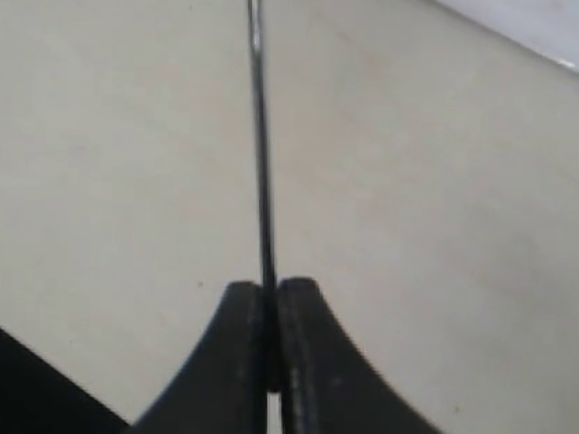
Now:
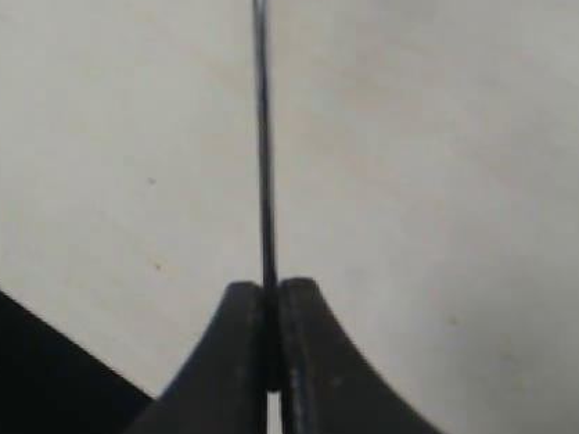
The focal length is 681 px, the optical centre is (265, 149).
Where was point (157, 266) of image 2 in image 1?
hidden
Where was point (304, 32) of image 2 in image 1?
[324, 166]
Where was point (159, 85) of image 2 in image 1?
[204, 204]
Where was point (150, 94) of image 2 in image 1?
[196, 212]
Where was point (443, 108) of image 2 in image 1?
[439, 231]
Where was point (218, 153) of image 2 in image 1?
[252, 261]
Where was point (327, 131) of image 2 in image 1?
[344, 246]
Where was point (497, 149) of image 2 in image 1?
[484, 265]
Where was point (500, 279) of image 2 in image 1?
[490, 374]
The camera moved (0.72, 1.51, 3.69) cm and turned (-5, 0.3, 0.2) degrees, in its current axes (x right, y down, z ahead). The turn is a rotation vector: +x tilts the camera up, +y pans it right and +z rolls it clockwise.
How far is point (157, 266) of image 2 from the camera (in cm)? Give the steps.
Same point in image 1: hidden, so can't triangulate
Estimated depth ≈ 18.8 cm
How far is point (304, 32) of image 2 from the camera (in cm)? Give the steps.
Same point in image 1: (324, 166)
Lens distortion: small
Without the rotation = (324, 166) rotated by (5, -0.3, -0.2) degrees = (320, 106)
Disparity in y = 106 − 32 = 74 px
Pixels from centre = 106 − 149 = -43 px
Depth = (focal length × move down − pixels from centre × move ahead) ÷ disparity = (681 × 1.51 − (-43) × 3.69) ÷ 74 = (1028.31 − (-158.67)) ÷ 74 = 1186.98 ÷ 74 = 16.0 cm
